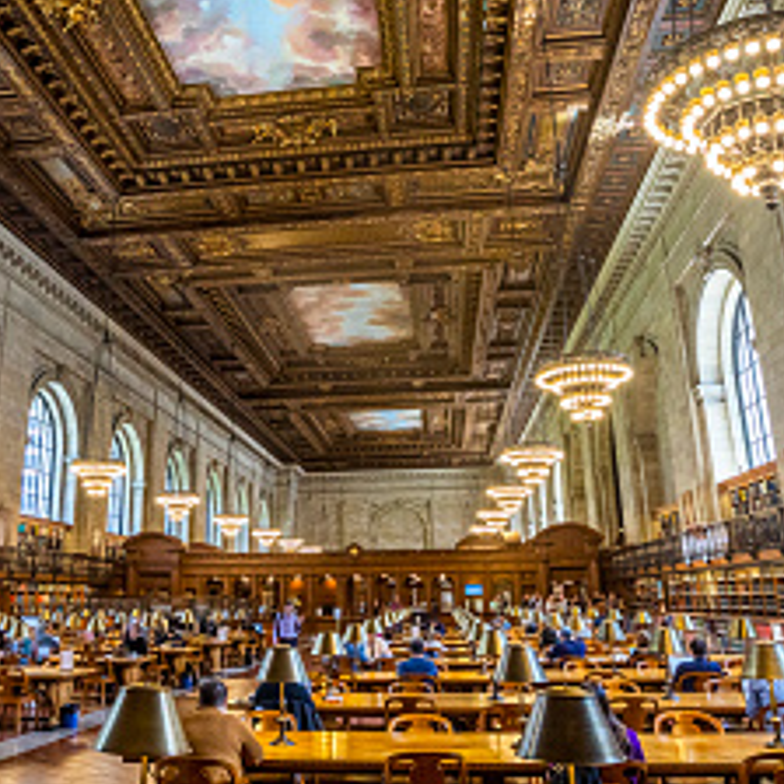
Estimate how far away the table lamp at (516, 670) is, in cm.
458.2
